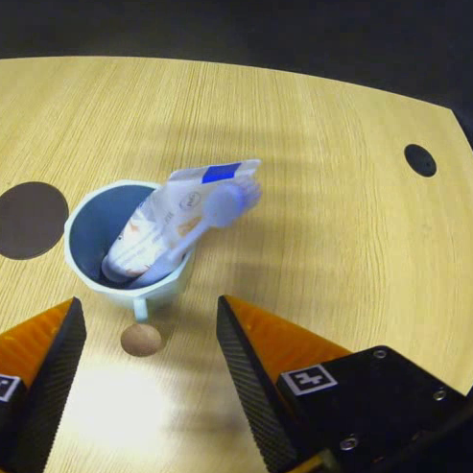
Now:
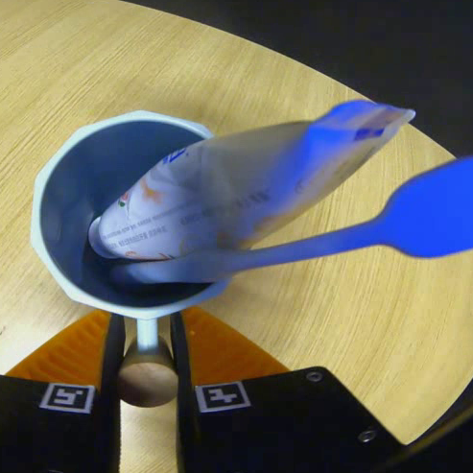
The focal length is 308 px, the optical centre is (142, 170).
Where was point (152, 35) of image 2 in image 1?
[39, 77]
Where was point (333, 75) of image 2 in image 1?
[188, 55]
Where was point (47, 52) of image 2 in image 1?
out of view
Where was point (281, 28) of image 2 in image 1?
[125, 36]
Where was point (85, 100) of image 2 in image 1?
out of view
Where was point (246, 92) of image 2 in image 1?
[113, 97]
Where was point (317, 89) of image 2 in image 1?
[180, 72]
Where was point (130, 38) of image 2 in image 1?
[23, 86]
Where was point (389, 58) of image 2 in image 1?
[217, 19]
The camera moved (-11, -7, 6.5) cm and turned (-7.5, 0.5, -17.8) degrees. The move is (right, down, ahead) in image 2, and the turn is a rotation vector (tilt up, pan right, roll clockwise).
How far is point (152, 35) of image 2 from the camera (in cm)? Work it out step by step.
Match in image 1: (39, 77)
Lens distortion: too large to triangulate
Depth by eye ≈ 34.8 cm
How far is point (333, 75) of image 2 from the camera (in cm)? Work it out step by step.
Match in image 1: (188, 55)
Lens distortion: too large to triangulate
Depth by eye ≈ 30.0 cm
